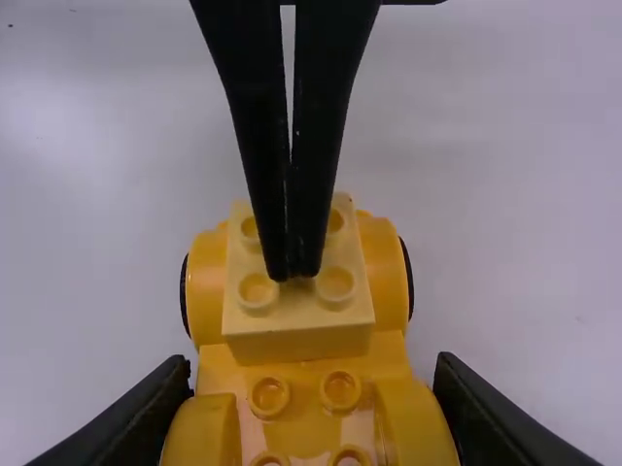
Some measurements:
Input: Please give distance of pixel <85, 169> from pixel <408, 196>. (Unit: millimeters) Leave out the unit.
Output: 140
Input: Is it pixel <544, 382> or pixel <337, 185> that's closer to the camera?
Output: pixel <544, 382>
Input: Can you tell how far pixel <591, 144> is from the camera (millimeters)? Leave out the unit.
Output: 163
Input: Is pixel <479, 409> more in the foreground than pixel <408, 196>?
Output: yes
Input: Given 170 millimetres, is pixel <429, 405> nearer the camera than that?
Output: yes
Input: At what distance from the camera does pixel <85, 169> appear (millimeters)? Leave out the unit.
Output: 167
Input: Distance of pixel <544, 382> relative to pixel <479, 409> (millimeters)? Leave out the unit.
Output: 54
